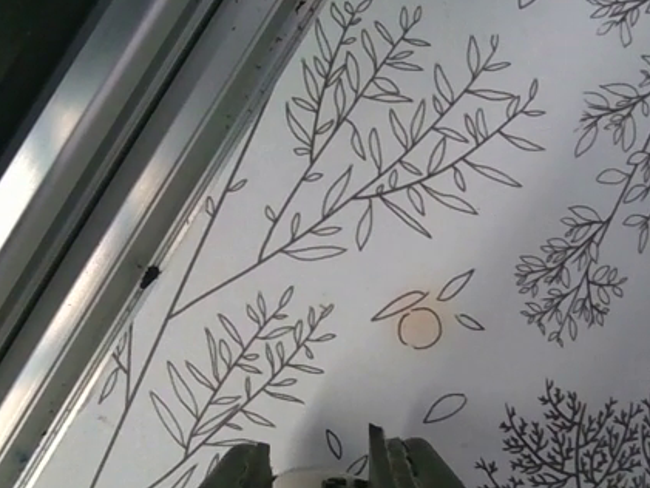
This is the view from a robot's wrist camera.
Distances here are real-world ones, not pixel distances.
the spot at pixel (585, 232)–the spot at pixel (62, 250) distance: 9.0 centimeters
true distance the spot at pixel (198, 451) to the spot at pixel (420, 130): 6.7 centimeters
the spot at pixel (198, 451) camera range: 11.3 centimeters
distance the spot at pixel (30, 301) to the spot at pixel (233, 27): 5.9 centimeters
measured depth of the spot at pixel (30, 301): 11.4 centimeters
